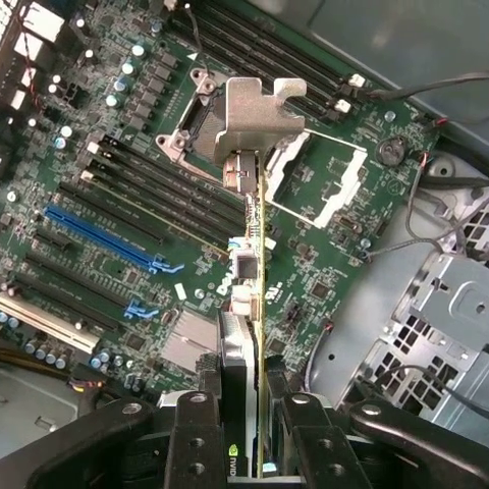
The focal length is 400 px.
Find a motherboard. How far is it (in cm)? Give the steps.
Position in the image: (102, 270)
Endpoints: (32, 118), (346, 294)
Size in pixels = sqrt((346 - 32)^2 + (294 - 118)^2) = 360 px
Physical size ≈ 28.0 cm
Depth = focal length * physical size / size in pixels = 400 * 28.0 / 360 = 31.1 cm
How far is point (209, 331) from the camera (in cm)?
32.3
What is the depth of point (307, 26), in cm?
28.8
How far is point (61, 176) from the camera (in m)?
0.310
